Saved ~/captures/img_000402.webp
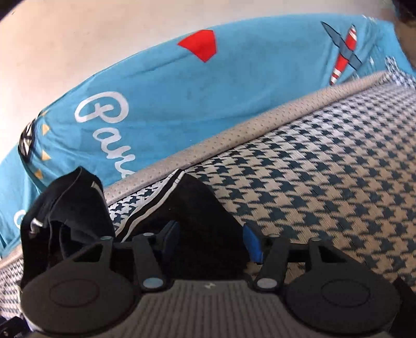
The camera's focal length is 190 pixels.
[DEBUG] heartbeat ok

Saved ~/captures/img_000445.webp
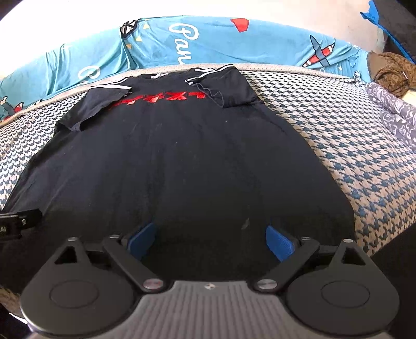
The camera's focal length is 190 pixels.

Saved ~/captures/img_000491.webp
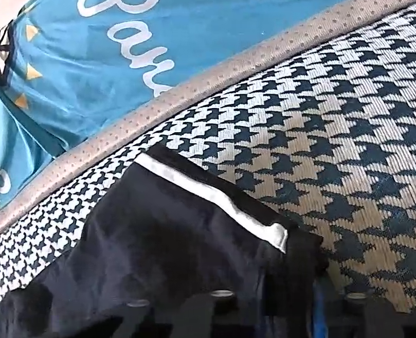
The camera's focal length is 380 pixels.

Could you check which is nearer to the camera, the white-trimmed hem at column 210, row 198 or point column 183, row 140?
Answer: the white-trimmed hem at column 210, row 198
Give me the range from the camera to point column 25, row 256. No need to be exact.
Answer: 351mm
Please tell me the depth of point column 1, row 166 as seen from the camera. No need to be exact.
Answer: 445mm
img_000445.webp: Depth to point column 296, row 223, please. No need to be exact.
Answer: 161mm
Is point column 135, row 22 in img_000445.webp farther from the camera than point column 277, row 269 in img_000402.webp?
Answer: yes
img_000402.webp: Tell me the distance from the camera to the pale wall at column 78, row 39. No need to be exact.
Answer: 228mm
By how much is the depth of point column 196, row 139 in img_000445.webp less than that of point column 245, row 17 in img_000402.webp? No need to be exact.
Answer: 44mm
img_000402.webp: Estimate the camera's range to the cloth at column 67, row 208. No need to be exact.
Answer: 118mm
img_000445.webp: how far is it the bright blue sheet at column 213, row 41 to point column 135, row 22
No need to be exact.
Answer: 240mm
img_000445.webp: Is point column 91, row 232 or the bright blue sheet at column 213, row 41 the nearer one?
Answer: point column 91, row 232
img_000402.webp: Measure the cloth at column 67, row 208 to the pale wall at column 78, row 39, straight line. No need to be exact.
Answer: 336mm
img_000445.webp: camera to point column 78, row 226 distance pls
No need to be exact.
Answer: 158mm
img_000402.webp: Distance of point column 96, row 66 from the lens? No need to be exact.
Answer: 272mm
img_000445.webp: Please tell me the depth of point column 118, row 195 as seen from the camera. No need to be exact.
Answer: 185mm
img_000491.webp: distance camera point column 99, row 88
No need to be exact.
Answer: 376mm
